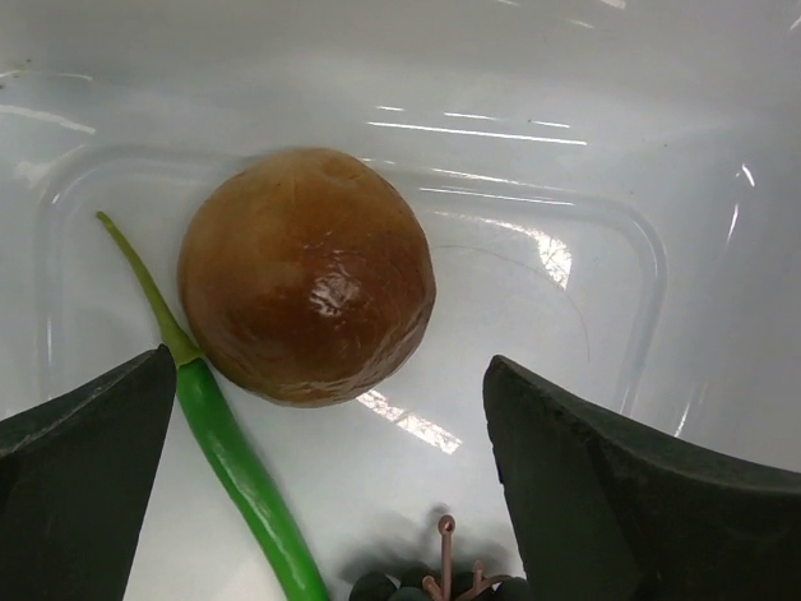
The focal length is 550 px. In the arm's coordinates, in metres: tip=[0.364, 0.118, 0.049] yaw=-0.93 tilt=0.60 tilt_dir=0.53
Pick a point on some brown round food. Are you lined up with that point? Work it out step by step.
Brown round food: pixel (308, 287)
Where the gripper would land, going straight down: (325, 369)
Error right in the image: about -0.004 m
Error up in the image: about 0.024 m
Image right, in the arm's axes = (cos(yaw), sin(yaw)) = (cos(-0.93), sin(-0.93)) = (0.598, -0.802)
Image up, in the arm's axes = (-sin(yaw), cos(yaw)) = (0.802, 0.598)
Move = error right * image right + error up * image up = -0.004 * (0.598, -0.802) + 0.024 * (0.802, 0.598) = (0.017, 0.018) m
Goal = tip + move = (0.364, 0.118) + (0.017, 0.018) = (0.381, 0.136) m
Length of the move = sqrt(0.017^2 + 0.018^2) = 0.025 m
Lined up (within 0.02 m)? 0.025 >= 0.02, so no
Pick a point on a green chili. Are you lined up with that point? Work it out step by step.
Green chili: pixel (240, 470)
Where the gripper would land, going straight down: (325, 369)
Error right in the image: about -0.027 m
Error up in the image: about -0.043 m
Image right, in the arm's axes = (cos(yaw), sin(yaw)) = (cos(-0.93), sin(-0.93)) = (0.598, -0.802)
Image up, in the arm's axes = (-sin(yaw), cos(yaw)) = (0.802, 0.598)
Move = error right * image right + error up * image up = -0.027 * (0.598, -0.802) + (-0.043) * (0.802, 0.598) = (-0.051, -0.004) m
Goal = tip + move = (0.364, 0.118) + (-0.051, -0.004) = (0.313, 0.114) m
Length of the move = sqrt((-0.051)^2 + (-0.004)^2) = 0.051 m
Lined up (within 0.02 m)? 0.051 >= 0.02, so no
